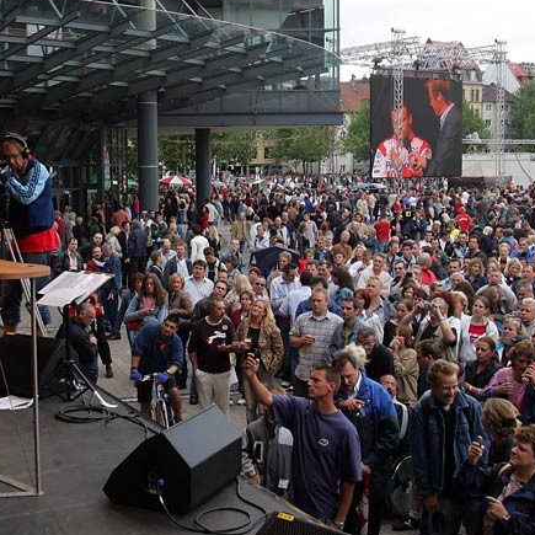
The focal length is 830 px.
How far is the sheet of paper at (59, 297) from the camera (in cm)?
503.9
